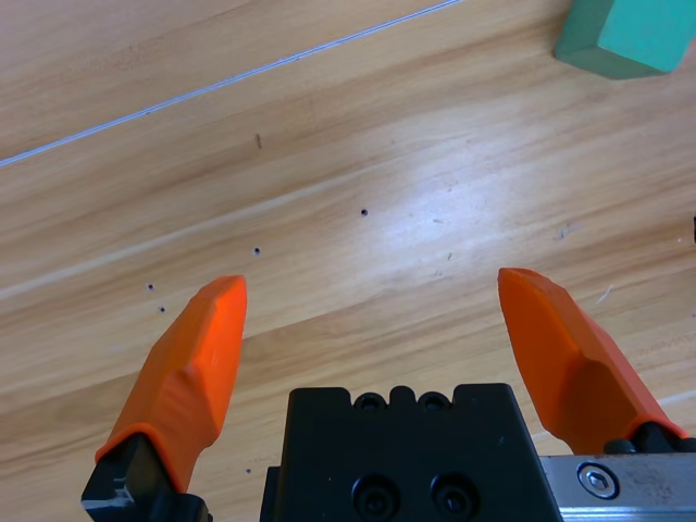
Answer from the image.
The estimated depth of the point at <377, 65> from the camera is 22cm.
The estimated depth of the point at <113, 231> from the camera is 25cm.
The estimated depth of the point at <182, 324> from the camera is 10cm.
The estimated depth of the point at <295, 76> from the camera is 22cm.
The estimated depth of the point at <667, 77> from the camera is 23cm.
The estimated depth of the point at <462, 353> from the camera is 28cm.
